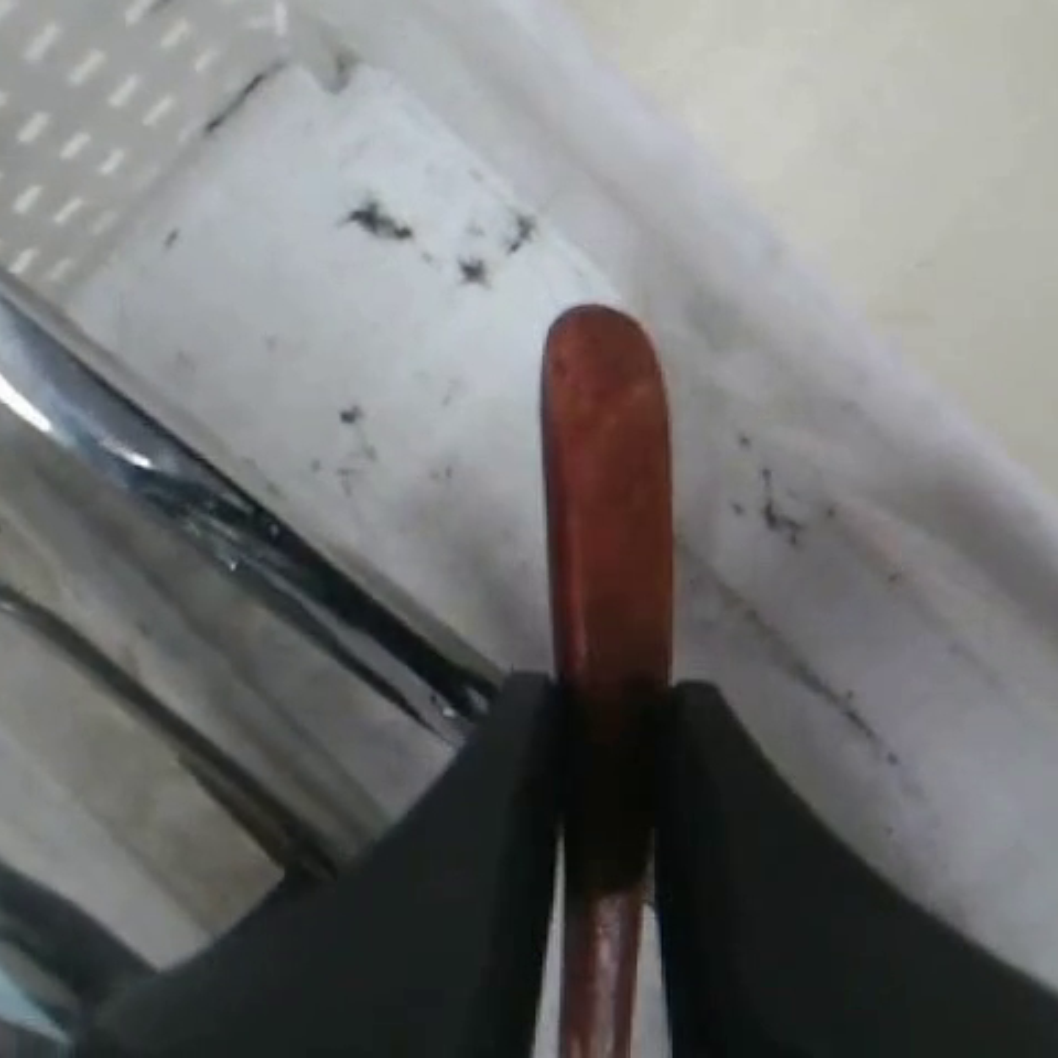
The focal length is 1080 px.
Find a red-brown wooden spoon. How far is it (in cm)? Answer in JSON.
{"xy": [607, 488], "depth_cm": 10.0}
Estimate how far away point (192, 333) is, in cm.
15.5
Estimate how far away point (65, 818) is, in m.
0.110
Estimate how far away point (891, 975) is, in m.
0.064
